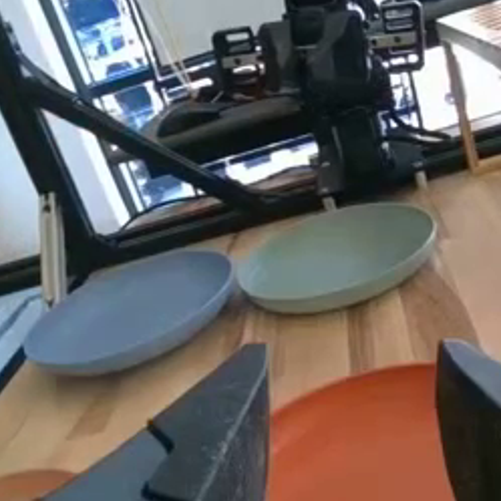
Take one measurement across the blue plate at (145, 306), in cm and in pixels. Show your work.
Real span ≈ 19.3 cm
Edges: (25, 351), (231, 282)
Span in the image = √((231 − 25)² + (351 − 282)²) = 217 px
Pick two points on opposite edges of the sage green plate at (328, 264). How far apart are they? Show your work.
Real span ≈ 17.9 cm
Edges: (240, 283), (435, 234)
Span in the image = √((435 − 240)² + (283 − 234)²) = 201 px
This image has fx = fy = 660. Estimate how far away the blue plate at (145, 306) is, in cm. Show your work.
Depth = focal length × real span / span in the image = 660 × 19.3 / 217 = 58.7 cm
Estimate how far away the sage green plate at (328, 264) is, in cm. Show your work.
Depth = focal length × real span / span in the image = 660 × 17.9 / 201 = 58.8 cm
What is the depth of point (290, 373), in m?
0.46
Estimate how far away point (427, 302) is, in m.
0.50
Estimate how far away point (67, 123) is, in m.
0.79
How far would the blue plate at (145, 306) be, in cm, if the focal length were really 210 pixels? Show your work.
Depth = focal length × real span / span in the image = 210 × 19.3 / 217 = 18.7 cm
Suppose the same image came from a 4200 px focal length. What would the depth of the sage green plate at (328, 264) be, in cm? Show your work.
Depth = focal length × real span / span in the image = 4200 × 17.9 / 201 = 374.0 cm
